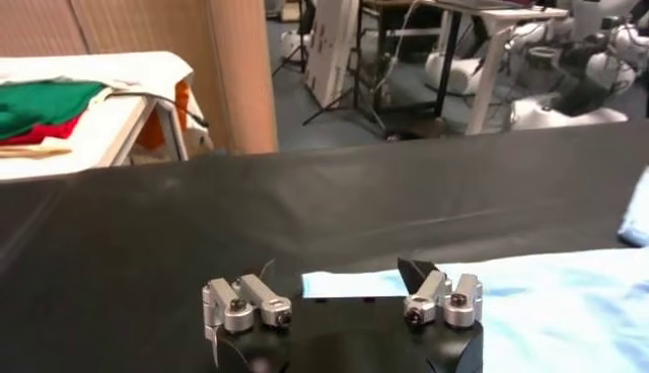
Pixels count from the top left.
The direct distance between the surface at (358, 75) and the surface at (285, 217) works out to 1934 millimetres.
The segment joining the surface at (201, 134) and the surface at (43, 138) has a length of 600 millimetres.
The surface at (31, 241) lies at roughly 301 millimetres from the camera.
